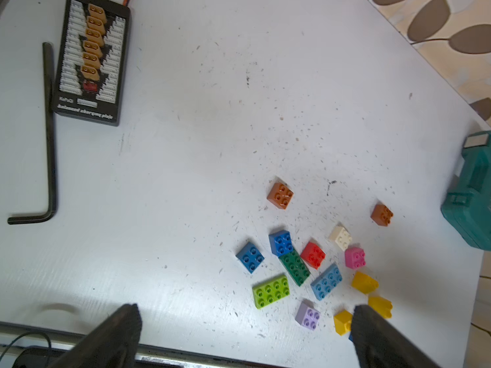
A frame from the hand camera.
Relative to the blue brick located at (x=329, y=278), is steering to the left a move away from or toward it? away from
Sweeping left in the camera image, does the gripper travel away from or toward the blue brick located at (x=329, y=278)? away from
